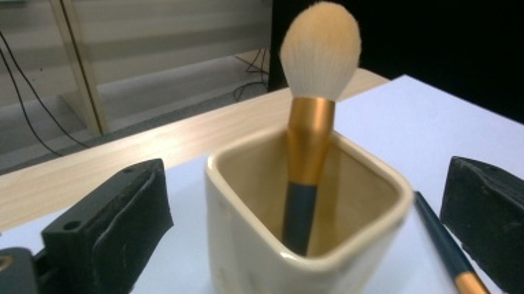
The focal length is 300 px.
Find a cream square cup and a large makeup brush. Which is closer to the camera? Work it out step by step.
Cream square cup: at (270, 281), depth ≈ 11.8 cm
Large makeup brush: at (322, 43), depth ≈ 14.2 cm
Depths: 11.8 < 14.2
Closer: cream square cup
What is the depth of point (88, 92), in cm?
122.4
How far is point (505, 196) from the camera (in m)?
0.071
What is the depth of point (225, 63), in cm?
194.5
